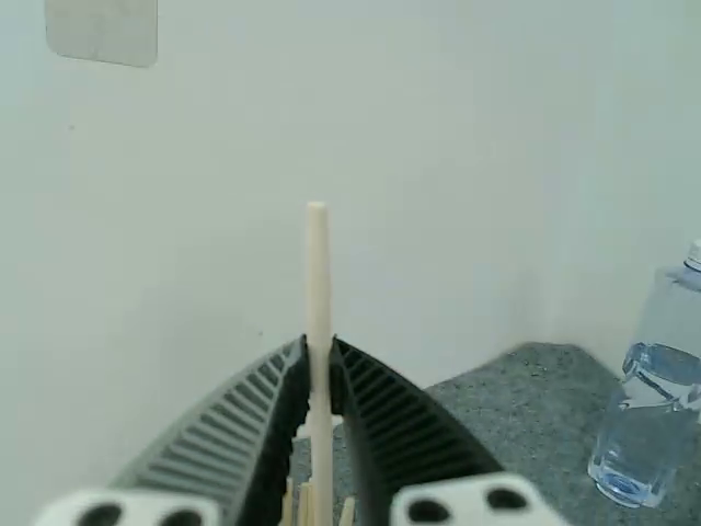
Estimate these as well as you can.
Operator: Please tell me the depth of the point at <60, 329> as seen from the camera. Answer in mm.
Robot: 348 mm
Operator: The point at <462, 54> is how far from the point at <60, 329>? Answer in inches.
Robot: 15 in
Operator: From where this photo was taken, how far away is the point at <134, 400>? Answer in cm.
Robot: 40 cm
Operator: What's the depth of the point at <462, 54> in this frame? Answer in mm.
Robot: 436 mm
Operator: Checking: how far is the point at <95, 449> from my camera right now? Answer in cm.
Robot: 38 cm
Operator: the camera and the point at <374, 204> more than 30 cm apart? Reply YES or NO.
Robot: YES
